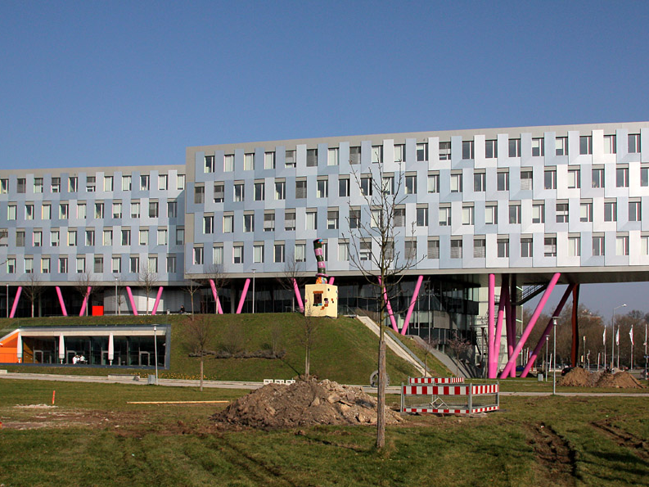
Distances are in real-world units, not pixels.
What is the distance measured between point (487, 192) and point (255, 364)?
2798cm

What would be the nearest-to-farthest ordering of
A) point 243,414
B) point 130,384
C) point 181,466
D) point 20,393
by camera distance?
point 181,466 < point 243,414 < point 20,393 < point 130,384

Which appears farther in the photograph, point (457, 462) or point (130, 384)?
point (130, 384)

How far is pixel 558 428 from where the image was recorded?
20.6m

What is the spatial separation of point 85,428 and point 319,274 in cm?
4367

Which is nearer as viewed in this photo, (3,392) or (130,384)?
(3,392)

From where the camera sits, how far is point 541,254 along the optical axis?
2480 inches

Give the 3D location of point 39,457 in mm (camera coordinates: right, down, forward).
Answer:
(-6149, 4630, 14950)

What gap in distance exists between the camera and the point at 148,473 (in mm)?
13712

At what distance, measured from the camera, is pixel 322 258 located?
63562mm

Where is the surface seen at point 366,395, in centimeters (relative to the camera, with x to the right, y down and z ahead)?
(152, 556, 2522)

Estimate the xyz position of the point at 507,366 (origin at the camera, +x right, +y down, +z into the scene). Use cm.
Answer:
(1736, 1167, 6566)

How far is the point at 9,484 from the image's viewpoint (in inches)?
501

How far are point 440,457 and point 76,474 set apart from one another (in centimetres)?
773

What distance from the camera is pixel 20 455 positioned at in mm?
15179

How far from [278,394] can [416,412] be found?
5.42 meters

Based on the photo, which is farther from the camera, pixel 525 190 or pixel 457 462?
pixel 525 190

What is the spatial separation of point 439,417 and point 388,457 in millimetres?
8970

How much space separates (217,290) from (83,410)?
50425 millimetres

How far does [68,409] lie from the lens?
82.4ft

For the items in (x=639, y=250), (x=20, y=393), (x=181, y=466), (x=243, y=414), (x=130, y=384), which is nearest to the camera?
(x=181, y=466)

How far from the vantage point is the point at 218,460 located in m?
15.0

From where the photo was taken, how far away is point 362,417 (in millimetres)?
21458
